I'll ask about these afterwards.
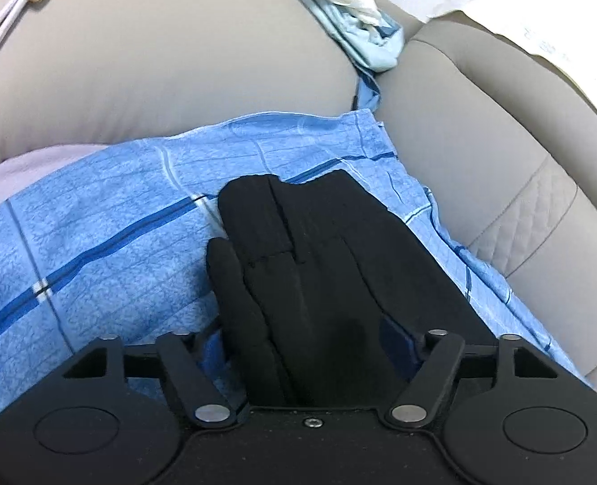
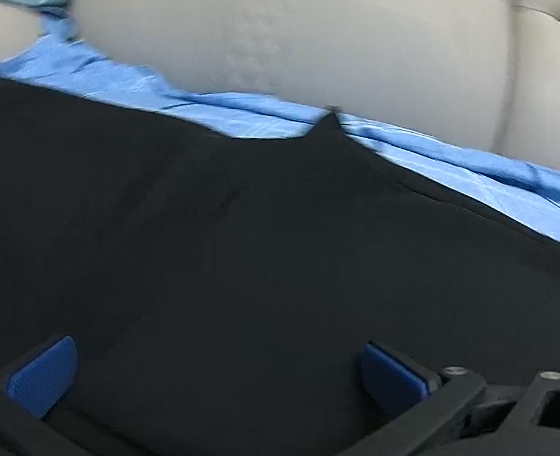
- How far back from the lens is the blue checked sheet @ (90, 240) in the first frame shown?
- Roughly 14.8 centimetres from the viewpoint.
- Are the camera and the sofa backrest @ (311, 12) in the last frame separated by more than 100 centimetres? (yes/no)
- No.
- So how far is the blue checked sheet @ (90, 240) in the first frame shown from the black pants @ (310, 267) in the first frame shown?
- Roughly 11.5 centimetres in a straight line.
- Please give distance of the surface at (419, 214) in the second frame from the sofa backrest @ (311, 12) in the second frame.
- roughly 39.2 centimetres
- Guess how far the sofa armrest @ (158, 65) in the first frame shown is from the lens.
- Looks like 22.1 centimetres.
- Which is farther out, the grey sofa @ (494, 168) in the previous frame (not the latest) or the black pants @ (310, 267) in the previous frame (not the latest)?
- The grey sofa lies farther out.
